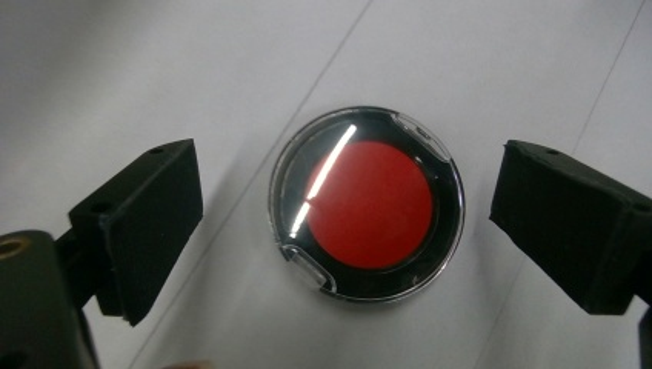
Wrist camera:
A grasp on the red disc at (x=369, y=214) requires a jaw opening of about 0.039 metres.
